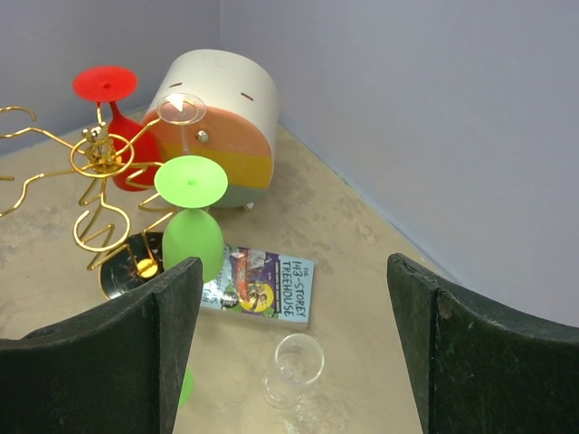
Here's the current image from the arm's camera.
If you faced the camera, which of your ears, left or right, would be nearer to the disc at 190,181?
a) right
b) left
a) right
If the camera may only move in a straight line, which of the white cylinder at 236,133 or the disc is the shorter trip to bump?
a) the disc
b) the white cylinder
a) the disc
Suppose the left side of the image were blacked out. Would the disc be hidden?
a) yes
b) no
a) yes
